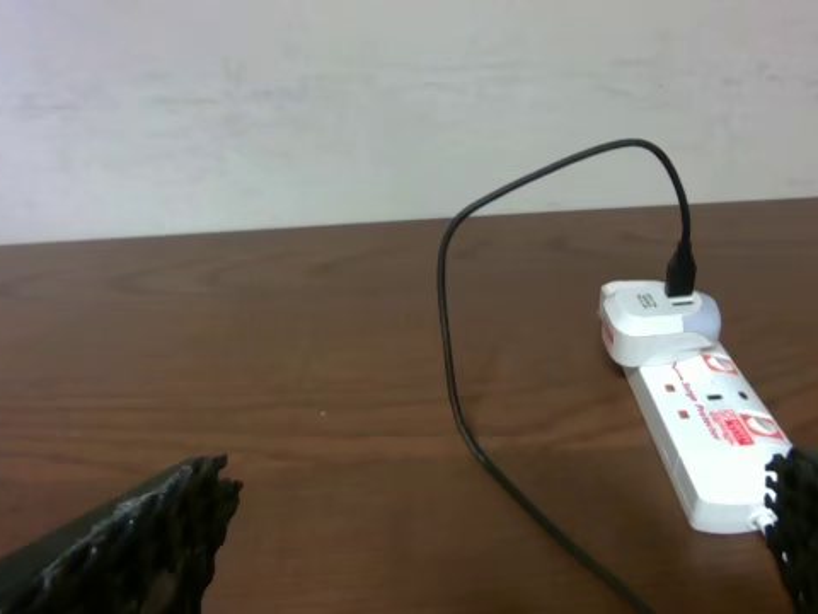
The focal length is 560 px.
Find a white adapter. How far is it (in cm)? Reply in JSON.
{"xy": [718, 434], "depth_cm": 28.2}
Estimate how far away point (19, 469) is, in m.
0.331
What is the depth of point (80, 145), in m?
0.552
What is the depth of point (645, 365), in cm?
33.4
